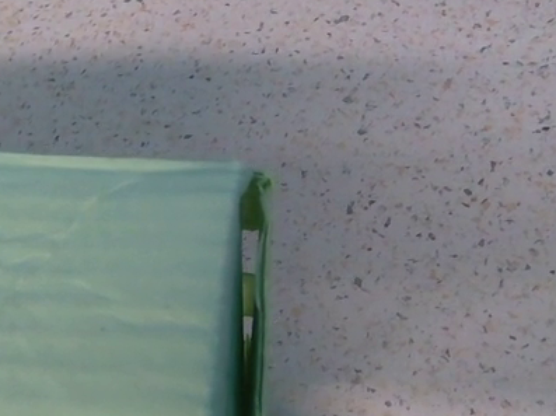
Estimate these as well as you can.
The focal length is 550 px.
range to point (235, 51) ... 0.268 meters
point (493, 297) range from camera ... 0.214 meters
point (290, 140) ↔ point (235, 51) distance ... 0.056 meters
